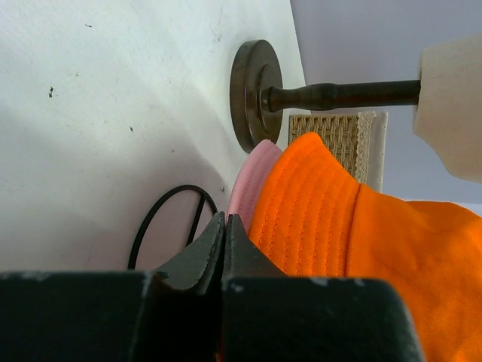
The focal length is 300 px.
[request] do i go right to grab the bright orange bucket hat?
[reply] Yes.
[request] What's the approach distance from the fingertips to the bright orange bucket hat? (in centimeters) Digits only.
[reply] 0.6
